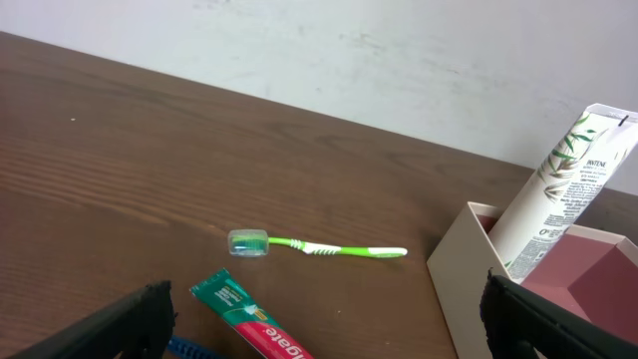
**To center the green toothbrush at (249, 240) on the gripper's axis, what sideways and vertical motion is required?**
6.8 centimetres left / 11.4 centimetres down

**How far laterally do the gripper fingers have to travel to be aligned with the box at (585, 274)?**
29.5 centimetres right

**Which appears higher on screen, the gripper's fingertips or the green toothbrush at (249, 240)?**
the green toothbrush at (249, 240)

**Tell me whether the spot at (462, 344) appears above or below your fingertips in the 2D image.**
below

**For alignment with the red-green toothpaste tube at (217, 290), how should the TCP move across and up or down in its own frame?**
8.3 centimetres left / 12.0 centimetres down

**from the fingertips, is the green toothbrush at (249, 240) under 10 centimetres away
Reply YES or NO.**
NO

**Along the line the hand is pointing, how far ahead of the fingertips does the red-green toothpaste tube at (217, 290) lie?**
12.2 centimetres

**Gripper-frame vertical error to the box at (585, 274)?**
18.0 centimetres down

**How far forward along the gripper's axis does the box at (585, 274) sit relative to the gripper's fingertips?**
20.5 centimetres

